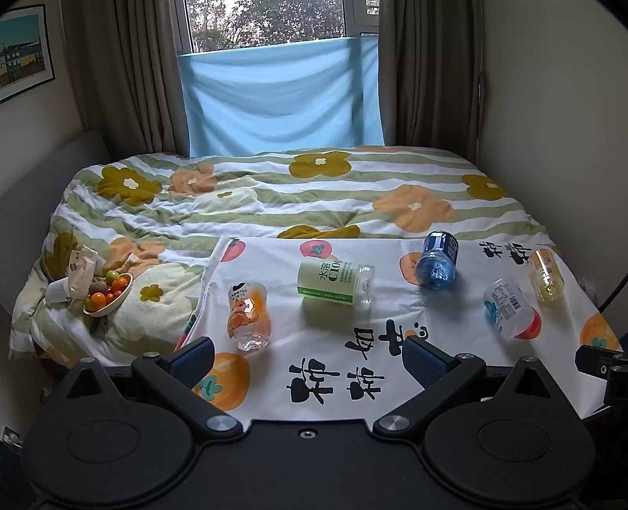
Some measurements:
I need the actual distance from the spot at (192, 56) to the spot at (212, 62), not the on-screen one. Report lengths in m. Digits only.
0.129
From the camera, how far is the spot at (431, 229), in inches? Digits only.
33.8
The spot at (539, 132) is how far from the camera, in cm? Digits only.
81.3
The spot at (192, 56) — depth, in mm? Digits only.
1196
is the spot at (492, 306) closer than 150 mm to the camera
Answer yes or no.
no
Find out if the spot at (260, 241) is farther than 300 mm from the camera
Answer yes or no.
yes
